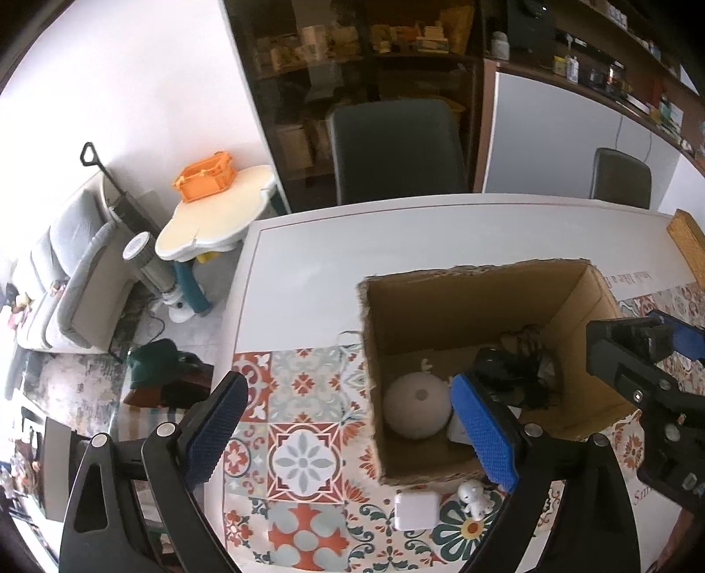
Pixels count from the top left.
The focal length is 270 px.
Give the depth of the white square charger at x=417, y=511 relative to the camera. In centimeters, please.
~19.6 cm.
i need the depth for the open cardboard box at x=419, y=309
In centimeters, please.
~23.2 cm.
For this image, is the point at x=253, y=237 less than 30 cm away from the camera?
Nope.
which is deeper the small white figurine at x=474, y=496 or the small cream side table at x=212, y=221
The small cream side table.
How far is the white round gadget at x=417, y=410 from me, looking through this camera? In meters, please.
~0.244 m.
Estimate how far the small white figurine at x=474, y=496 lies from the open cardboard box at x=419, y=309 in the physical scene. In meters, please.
~0.201 m.
